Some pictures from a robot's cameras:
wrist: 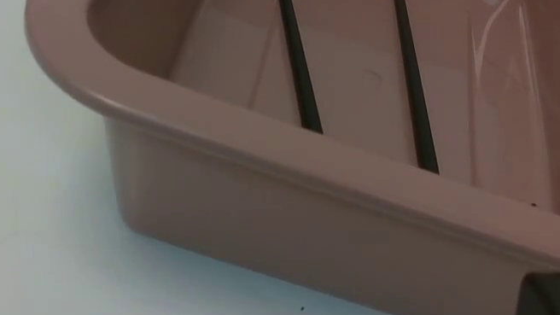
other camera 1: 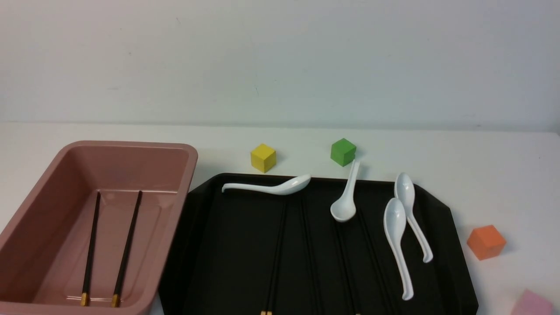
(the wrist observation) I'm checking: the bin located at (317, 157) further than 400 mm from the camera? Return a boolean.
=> False
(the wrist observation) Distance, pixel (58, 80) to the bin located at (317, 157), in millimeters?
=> 60
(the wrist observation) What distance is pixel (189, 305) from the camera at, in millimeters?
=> 241
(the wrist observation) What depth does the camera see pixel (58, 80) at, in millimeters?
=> 167
